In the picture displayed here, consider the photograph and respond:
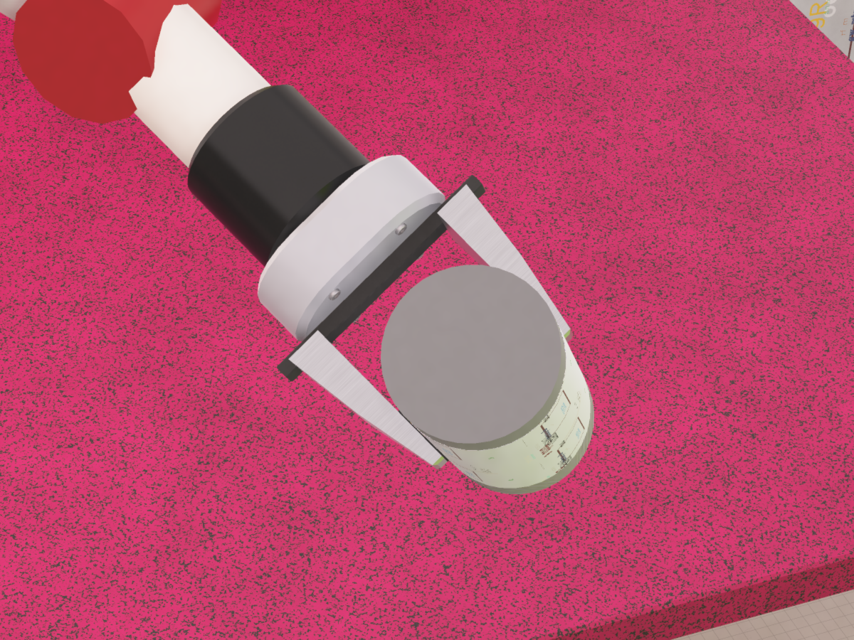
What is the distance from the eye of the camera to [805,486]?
1234 millimetres

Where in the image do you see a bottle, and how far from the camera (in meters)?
(488, 378), 0.705 meters

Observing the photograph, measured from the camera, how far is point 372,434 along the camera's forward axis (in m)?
1.258

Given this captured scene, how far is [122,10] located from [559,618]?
46.8 cm

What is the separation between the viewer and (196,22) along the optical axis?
2.737 feet

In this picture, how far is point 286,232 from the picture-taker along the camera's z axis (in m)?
0.799

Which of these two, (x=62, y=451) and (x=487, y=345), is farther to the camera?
(x=62, y=451)

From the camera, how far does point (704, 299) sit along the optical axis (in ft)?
4.493

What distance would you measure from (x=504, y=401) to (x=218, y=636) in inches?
18.33

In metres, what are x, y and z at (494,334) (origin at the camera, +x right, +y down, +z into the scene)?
(0.022, 0.005, 0.708)

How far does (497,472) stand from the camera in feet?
2.516

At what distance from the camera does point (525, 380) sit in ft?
2.308

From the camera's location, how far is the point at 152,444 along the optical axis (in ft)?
4.082

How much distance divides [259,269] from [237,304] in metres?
0.039

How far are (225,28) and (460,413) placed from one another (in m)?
0.956

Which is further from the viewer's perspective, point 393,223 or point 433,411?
point 393,223

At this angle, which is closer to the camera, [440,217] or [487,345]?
[487,345]

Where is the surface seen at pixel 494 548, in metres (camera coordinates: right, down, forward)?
(0.037, 0.124, 1.186)
